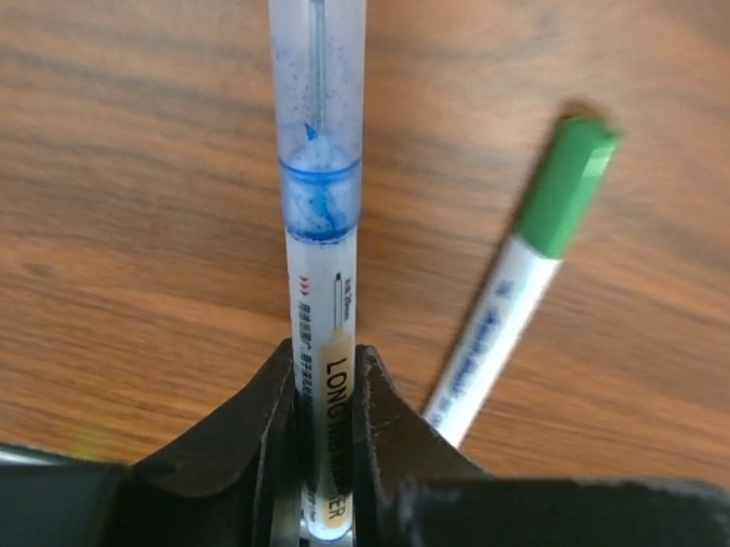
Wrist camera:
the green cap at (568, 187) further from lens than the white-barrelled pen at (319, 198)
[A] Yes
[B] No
A
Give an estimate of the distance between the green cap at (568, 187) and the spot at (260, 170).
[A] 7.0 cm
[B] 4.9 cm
A
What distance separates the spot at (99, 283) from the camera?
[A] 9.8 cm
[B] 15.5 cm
B
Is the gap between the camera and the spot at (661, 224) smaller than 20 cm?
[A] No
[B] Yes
B
